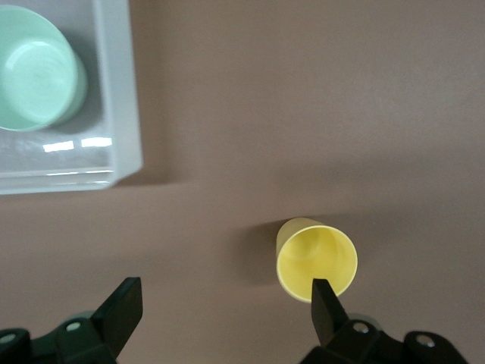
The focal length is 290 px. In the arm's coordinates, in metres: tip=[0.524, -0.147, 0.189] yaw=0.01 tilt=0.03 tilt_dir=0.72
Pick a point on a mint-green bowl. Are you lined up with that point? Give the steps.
Mint-green bowl: pixel (34, 68)
Going straight down, the gripper lands at: (233, 225)
Error right in the picture ≈ -0.222 m
Error up in the picture ≈ 0.188 m
Picture right, in the arm's axes = (cos(yaw), sin(yaw)) = (cos(0.01), sin(0.01)) = (1.000, 0.010)
Picture up, in the arm's axes = (-sin(yaw), cos(yaw)) = (-0.010, 1.000)
Move = error right · picture right + error up · picture up = -0.222 · (1.000, 0.010) + 0.188 · (-0.010, 1.000) = (-0.224, 0.186) m
New position = tip + move = (0.524, -0.147) + (-0.224, 0.186) = (0.300, 0.039) m
Length of the move = √((-0.224)² + 0.186²) = 0.291 m
Lined up (within 0.02 m)? 0.291 ≥ 0.02, so no
